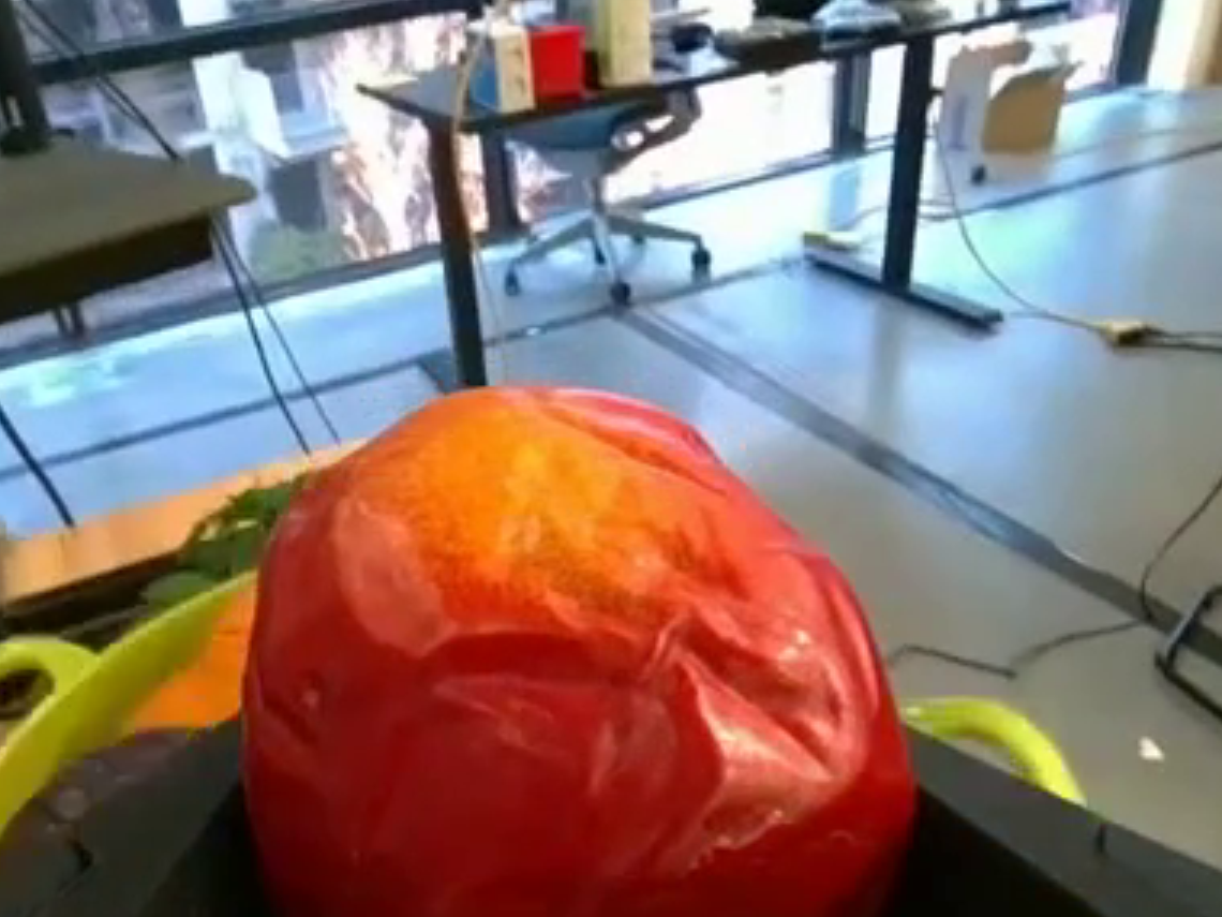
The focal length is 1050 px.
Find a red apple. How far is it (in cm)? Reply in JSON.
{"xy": [577, 699], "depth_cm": 7.4}
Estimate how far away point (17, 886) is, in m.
0.066
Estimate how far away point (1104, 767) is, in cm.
154.0
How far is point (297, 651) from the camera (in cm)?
8.2
